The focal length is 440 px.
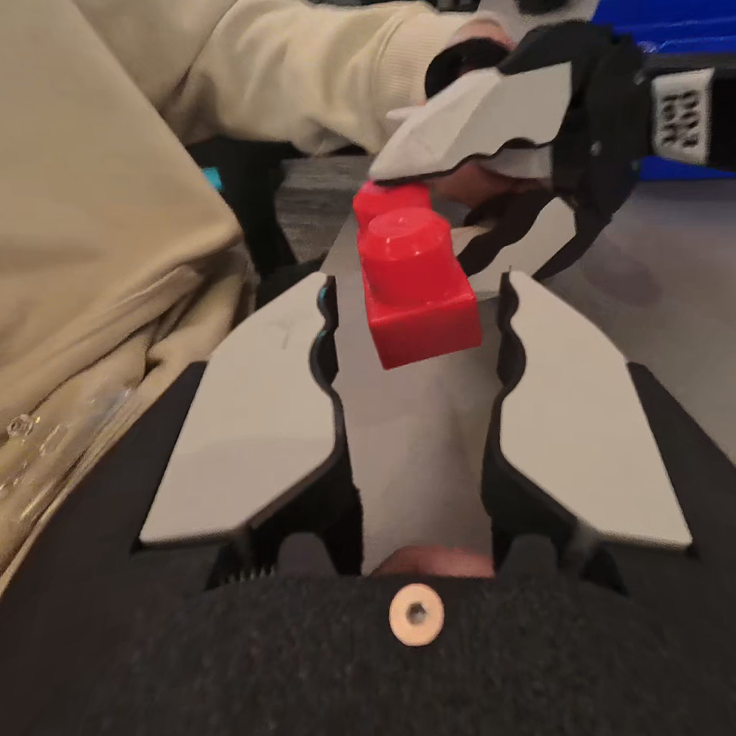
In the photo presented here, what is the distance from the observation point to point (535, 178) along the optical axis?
0.631ft

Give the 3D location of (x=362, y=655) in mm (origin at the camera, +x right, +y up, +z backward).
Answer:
(0, -29, -51)

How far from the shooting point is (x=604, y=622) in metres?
0.050

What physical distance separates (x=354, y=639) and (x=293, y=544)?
16 millimetres

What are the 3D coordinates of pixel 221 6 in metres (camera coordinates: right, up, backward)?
(-0.111, 0.279, -0.319)

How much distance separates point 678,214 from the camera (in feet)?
0.891

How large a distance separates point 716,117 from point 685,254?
120mm

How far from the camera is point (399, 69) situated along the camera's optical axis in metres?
0.259

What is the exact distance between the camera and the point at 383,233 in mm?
109

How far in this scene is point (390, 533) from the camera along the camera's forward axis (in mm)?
202

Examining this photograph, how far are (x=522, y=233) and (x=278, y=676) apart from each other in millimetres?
166

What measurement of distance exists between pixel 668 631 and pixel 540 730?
0.059 ft

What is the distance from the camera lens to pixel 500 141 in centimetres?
14.2

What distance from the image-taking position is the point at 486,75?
0.432ft

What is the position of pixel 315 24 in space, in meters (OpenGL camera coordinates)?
(-0.037, 0.251, -0.295)

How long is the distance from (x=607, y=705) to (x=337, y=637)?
0.091 feet

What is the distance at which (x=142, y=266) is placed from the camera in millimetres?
292
